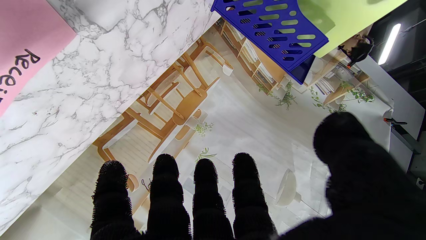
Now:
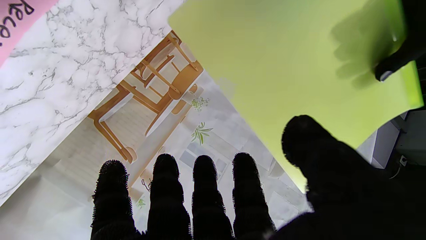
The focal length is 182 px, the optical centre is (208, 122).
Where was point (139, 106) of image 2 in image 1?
[143, 133]
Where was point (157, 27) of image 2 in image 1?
[161, 59]
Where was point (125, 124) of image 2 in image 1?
[128, 151]
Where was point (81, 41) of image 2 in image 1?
[86, 79]
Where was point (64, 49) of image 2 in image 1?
[69, 89]
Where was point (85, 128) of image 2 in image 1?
[88, 155]
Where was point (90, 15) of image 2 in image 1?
[95, 56]
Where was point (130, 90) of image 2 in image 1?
[135, 117]
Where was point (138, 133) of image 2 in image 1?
[141, 160]
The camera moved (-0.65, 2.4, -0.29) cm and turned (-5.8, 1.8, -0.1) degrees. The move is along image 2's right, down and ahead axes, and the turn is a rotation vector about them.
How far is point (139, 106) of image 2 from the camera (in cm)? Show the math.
Match in image 1: (143, 133)
Lens distortion: small
Corrected for the turn = (143, 133) rotated by (5.8, -1.8, 0.1) degrees = (137, 114)
Parallax in y = 114 - 106 = 8 px, too small to triangulate
Estimated depth ~ 57.3 cm
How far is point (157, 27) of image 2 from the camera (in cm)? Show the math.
Match in image 1: (161, 59)
Lens distortion: small
Corrected for the turn = (161, 59) rotated by (5.8, -1.8, 0.1) degrees = (153, 37)
Parallax in y = 37 - 27 = 10 px
Pixels from centre = 37 - 122 = -85 px
Depth = (focal length * move down - pixels from centre * move ahead) / parallax = (182 * 2.4 - (-85) * (-0.29)) / 10 = (436.8 - 24.65) / 10 = 412.15 / 10 = 41.2 cm
